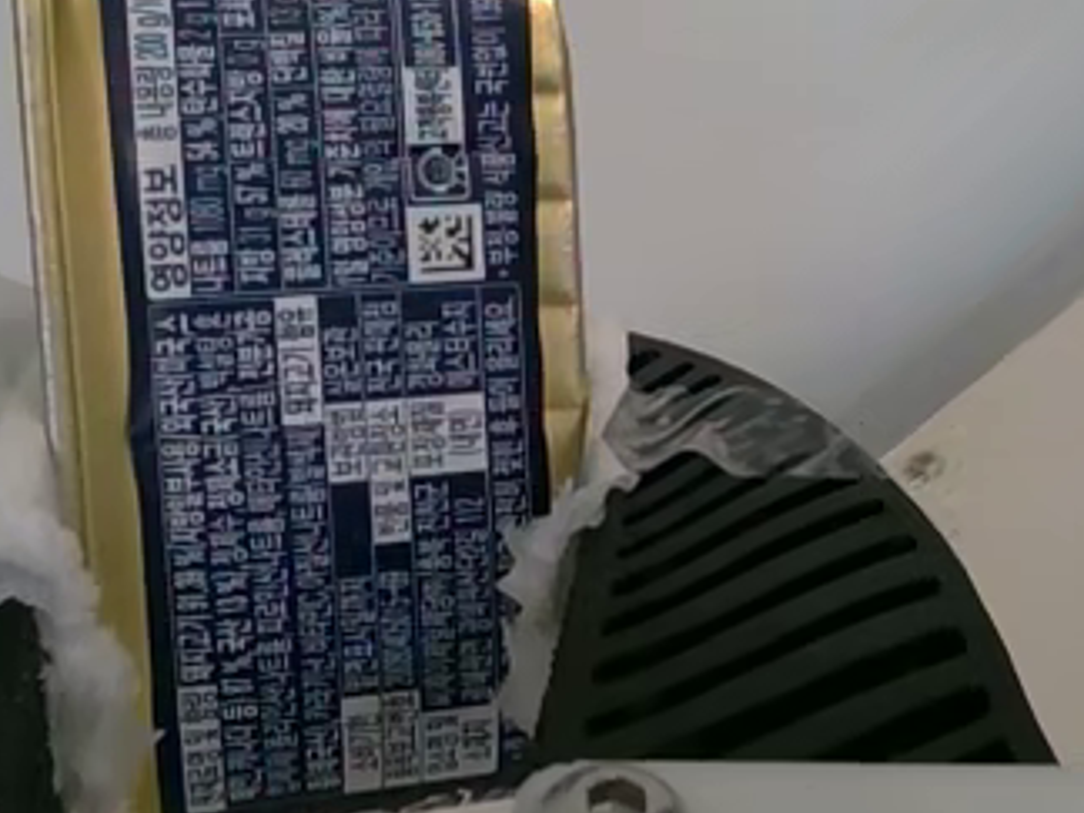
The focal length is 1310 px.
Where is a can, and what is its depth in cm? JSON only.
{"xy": [336, 239], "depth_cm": 10.5}
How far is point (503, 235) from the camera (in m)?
0.107
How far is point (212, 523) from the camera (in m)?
0.105
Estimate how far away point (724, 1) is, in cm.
49.8
